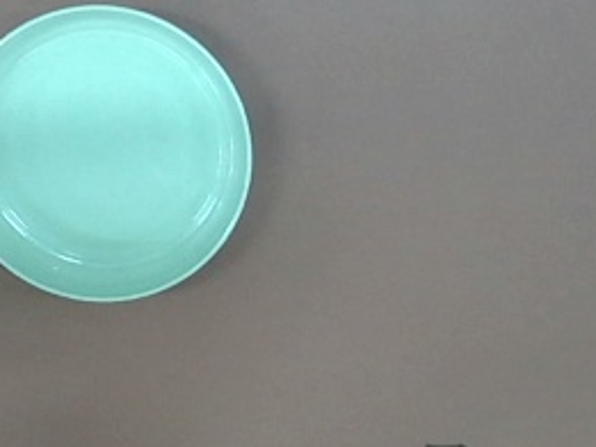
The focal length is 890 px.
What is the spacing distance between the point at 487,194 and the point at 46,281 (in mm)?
306

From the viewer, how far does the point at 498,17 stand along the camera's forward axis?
1.931 feet

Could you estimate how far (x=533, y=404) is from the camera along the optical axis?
0.66 meters

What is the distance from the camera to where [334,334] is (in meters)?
0.64

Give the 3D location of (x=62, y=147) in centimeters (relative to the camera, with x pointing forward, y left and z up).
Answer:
(58.6, 16.0, 5.2)

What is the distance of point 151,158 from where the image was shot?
0.59 m

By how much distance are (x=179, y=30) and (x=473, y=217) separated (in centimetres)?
24.0

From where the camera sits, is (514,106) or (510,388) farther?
(510,388)

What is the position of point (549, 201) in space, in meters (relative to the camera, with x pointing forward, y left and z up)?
(0.625, -0.171, 0.016)

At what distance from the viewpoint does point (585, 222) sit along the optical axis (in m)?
0.63

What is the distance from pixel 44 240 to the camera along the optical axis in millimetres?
599

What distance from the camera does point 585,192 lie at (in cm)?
62.5

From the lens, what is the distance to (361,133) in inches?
23.72

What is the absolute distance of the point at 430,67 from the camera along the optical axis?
0.59 m

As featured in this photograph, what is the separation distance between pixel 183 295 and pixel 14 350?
12.8cm

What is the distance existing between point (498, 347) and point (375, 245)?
11.7 centimetres

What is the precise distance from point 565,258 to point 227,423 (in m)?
0.27

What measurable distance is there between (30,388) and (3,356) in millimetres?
31

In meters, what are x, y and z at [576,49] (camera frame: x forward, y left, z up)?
(0.598, -0.185, 0.118)
